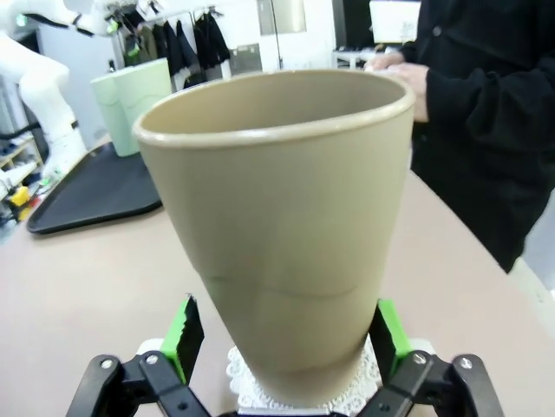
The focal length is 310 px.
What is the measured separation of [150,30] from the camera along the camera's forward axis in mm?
3230

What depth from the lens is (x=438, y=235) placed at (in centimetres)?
26.2

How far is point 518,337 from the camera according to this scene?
0.533ft

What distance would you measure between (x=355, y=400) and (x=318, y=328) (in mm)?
98

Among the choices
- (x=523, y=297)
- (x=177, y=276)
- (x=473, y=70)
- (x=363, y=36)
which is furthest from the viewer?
(x=363, y=36)

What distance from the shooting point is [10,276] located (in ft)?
0.94

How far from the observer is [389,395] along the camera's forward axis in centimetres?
7.4

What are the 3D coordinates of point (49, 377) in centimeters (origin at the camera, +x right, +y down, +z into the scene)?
(-18.0, 12.4, 17.8)

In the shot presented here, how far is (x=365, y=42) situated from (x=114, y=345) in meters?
4.77

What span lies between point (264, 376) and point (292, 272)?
0.257 ft

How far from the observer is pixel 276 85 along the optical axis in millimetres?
122

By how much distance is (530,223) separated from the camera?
0.44 metres

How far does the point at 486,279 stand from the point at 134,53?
2.867 feet

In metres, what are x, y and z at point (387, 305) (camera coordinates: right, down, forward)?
(0.045, 0.036, 0.123)

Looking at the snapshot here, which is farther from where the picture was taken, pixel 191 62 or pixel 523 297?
pixel 191 62

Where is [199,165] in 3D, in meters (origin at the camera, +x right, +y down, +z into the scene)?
(-0.015, -0.010, 0.059)

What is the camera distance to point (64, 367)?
0.19 meters

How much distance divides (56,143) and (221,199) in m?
0.97

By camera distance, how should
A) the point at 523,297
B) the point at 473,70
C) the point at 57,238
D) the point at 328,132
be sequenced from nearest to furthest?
the point at 328,132
the point at 523,297
the point at 57,238
the point at 473,70

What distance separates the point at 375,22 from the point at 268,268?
3144 mm

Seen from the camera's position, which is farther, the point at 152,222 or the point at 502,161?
the point at 502,161

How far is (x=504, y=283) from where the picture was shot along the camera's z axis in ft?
0.67

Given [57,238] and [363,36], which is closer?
[57,238]
